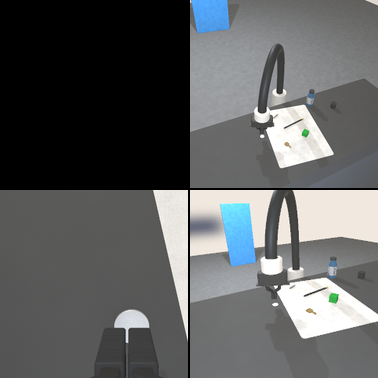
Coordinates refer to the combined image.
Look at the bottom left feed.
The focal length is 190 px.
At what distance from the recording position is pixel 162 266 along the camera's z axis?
0.345 feet

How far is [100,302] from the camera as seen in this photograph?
116 millimetres

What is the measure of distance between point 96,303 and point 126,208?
57 millimetres

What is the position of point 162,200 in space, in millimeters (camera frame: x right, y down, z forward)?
(37, -45, 97)

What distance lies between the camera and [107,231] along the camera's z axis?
4.19 inches

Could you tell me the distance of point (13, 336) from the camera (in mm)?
130

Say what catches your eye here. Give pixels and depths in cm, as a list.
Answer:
- coin (131,320): 11.3 cm

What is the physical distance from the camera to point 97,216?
0.106 meters

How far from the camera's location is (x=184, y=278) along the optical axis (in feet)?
0.341

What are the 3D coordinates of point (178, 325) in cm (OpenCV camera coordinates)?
(5.0, 2.5, 11.1)

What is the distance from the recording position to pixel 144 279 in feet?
0.356

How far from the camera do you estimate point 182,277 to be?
10.4 centimetres

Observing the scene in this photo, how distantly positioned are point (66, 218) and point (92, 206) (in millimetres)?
15
